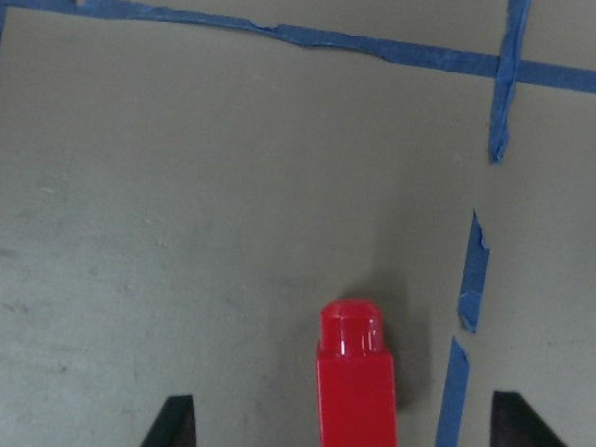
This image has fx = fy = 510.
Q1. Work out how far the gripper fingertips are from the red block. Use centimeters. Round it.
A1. 5 cm from the fingertips.

